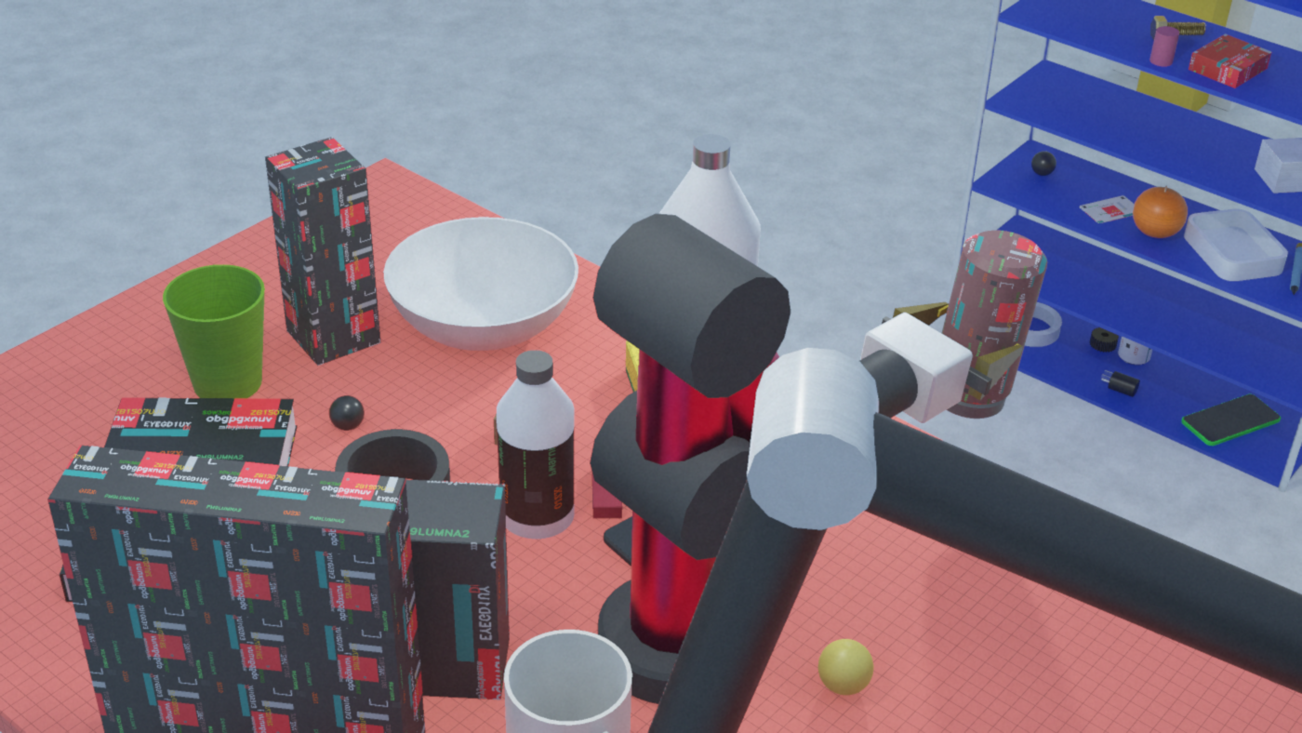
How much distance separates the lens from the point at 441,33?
3852 mm

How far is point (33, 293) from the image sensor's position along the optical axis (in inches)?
119.62

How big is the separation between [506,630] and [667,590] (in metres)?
0.144

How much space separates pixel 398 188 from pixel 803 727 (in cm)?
85.6

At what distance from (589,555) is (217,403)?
37.2 cm

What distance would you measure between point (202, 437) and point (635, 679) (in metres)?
0.464

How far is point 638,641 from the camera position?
135.2cm

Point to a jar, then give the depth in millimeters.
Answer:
[993,307], 1431 millimeters

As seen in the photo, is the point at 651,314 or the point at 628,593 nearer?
the point at 651,314

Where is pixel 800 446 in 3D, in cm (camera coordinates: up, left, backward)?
(-3.6, -6.8, -80.7)

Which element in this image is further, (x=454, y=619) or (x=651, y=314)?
(x=454, y=619)

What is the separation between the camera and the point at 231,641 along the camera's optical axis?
3.844ft

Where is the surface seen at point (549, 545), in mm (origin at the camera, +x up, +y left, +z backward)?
(-151, 86, -1485)

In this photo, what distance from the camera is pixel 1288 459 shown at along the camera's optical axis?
105.14 inches

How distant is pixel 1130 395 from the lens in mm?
2866

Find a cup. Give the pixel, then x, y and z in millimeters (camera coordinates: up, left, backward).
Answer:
[222,342], at (21, 382, -1572)

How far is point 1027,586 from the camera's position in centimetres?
146.1

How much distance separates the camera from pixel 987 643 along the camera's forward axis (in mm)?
1408

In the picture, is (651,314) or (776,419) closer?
(776,419)
